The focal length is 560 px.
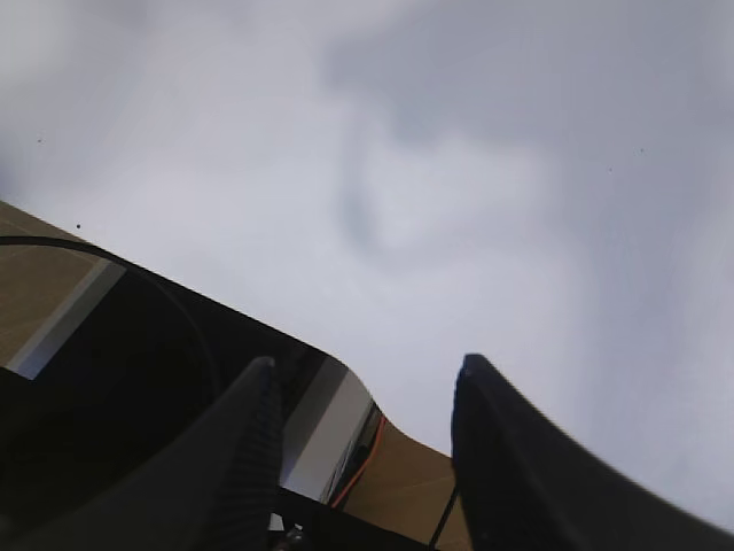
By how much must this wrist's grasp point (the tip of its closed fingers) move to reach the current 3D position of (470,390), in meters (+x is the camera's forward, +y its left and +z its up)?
(-0.019, -0.019, 0.001)

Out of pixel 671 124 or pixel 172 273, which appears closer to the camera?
pixel 671 124

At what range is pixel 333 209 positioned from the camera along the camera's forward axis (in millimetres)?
287

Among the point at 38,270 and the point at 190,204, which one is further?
the point at 38,270

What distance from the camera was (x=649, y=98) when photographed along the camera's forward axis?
25.4 cm

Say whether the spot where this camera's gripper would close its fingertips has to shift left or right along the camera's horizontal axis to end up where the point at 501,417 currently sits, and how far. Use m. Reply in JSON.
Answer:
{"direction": "right", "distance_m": 0.022}

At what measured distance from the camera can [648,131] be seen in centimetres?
25.7

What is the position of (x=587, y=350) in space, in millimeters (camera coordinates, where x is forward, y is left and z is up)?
(286, -110, -48)

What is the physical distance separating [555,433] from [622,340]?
0.717 feet

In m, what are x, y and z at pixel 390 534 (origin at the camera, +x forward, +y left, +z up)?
(0.323, -0.012, -0.159)

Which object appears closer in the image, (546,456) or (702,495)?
(546,456)

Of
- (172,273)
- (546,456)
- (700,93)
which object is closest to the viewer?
(546,456)

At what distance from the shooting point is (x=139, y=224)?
0.305 meters

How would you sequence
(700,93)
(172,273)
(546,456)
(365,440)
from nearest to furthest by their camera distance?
(546,456) < (700,93) < (172,273) < (365,440)

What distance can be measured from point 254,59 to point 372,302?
0.443ft

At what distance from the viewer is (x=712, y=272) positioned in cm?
26.8

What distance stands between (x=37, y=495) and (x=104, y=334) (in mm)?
207

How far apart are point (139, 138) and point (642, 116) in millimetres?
245

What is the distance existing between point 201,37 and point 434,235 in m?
0.150

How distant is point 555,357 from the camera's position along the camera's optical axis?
289 mm

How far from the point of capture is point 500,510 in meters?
0.088

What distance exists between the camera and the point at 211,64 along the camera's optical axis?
0.278 meters

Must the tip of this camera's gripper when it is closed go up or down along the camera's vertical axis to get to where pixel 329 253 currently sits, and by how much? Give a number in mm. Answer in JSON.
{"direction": "up", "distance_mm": 26}

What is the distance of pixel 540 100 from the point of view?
261 millimetres

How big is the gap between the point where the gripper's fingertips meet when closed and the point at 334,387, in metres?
0.687

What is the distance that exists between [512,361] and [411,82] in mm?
150

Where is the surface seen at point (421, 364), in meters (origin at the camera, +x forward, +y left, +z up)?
(0.301, -0.028, -0.059)
